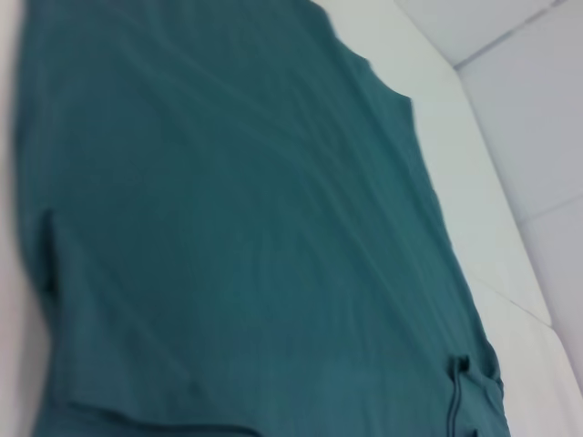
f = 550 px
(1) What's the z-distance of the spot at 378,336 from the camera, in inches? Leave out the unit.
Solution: 17
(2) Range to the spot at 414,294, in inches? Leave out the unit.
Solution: 21
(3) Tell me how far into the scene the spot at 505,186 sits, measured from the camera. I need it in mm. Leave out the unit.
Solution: 1058
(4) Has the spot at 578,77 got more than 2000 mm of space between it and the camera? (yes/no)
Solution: no
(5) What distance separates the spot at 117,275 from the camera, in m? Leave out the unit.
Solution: 0.27
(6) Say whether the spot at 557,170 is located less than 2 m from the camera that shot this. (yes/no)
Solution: yes
